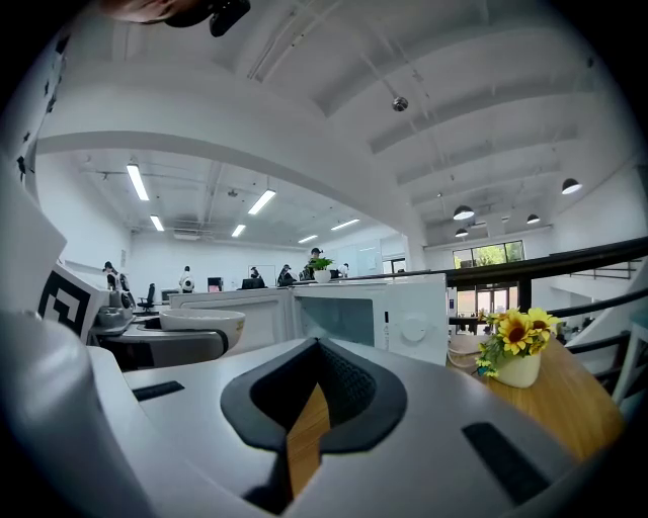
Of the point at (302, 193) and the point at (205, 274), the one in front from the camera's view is the point at (302, 193).
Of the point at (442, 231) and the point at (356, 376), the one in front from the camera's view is the point at (356, 376).
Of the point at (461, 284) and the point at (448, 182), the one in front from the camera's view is the point at (461, 284).
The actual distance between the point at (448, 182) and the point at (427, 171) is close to 66 centimeters.
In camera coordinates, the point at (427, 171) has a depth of 251 centimeters.
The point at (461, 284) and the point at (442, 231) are 464 centimeters apart.
